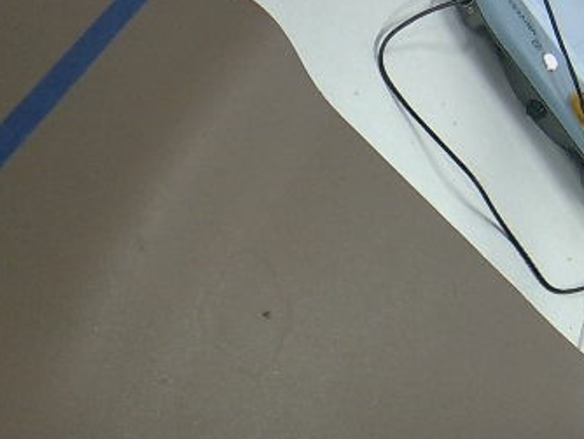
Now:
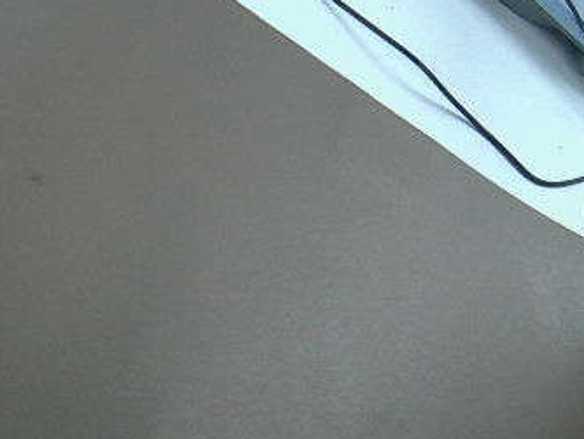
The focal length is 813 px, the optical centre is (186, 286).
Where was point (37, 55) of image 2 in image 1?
[266, 212]
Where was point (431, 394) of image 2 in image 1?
out of view
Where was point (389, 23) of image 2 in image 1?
[451, 137]
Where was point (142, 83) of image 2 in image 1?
[332, 237]
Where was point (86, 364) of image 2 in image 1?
out of view
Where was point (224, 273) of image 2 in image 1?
[382, 396]
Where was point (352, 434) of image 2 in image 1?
out of view
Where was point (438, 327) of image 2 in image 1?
out of view
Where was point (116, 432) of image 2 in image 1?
out of view
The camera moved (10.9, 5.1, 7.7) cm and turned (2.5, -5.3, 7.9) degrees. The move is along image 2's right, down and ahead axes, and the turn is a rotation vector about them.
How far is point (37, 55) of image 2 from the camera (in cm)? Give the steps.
Match in image 1: (266, 212)
Lens distortion: small
With the camera's turn undone = (266, 212) rotated by (-2.5, 5.3, -7.9) degrees = (334, 231)
Shift in x = 334 − 37 = 297 px
Pixels from centre = 334 − 186 = 148 px
Depth = (focal length × move right − pixels from centre × move ahead) ÷ shift = (813 × 10.9 − 148 × 7.7) ÷ 297 = (8861.7 − 1139.6) ÷ 297 = 7722.1 ÷ 297 = 26.0 cm
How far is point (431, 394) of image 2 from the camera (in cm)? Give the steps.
Match in image 1: out of view, so can't triangulate
Depth ≈ 27.1 cm
